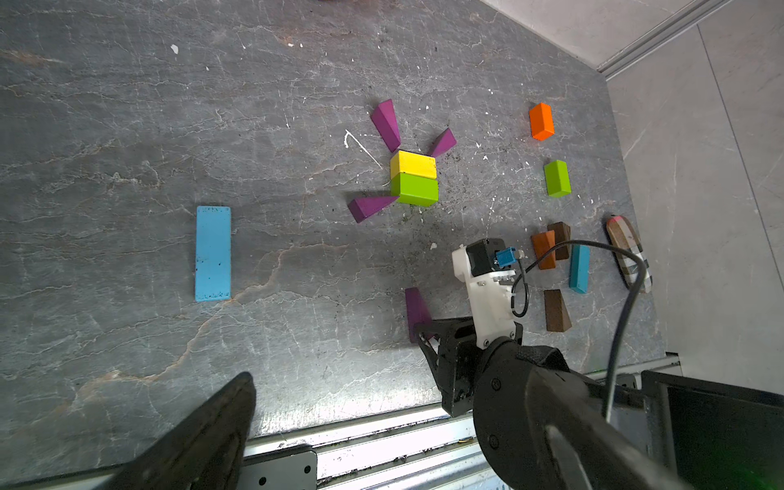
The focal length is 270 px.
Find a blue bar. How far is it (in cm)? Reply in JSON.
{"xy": [213, 217], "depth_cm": 26.9}
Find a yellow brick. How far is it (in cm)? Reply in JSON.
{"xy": [412, 164], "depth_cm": 36.9}
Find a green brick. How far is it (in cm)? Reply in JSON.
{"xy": [417, 189], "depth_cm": 36.4}
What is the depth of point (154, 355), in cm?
24.2
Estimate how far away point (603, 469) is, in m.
0.062
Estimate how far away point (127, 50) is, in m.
0.280
